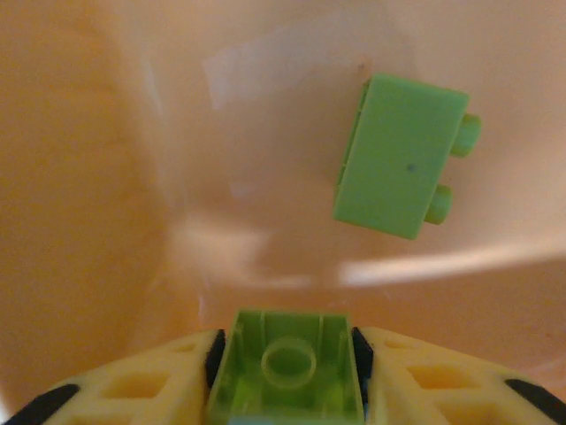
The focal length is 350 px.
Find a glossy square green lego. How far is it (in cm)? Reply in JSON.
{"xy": [411, 123], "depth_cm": 6.8}
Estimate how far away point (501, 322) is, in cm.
11.0
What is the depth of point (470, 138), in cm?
7.1
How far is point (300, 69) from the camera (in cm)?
9.7
